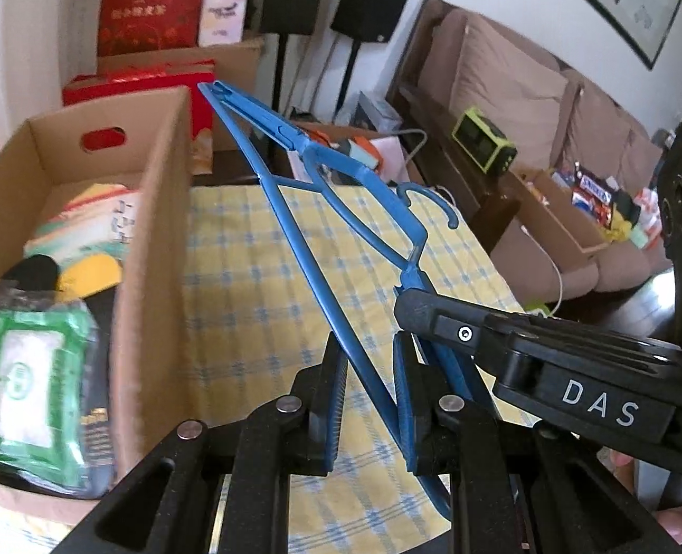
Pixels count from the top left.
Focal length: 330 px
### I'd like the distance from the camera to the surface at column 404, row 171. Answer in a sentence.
It's about 83.0 cm away.

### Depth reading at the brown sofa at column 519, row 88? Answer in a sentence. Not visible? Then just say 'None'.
The depth is 80.3 cm.

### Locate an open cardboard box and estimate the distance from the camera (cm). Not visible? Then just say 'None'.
column 155, row 246, 17.9 cm

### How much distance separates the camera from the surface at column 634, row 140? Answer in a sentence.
The depth is 110.7 cm.

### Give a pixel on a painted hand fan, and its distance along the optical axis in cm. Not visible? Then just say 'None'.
None

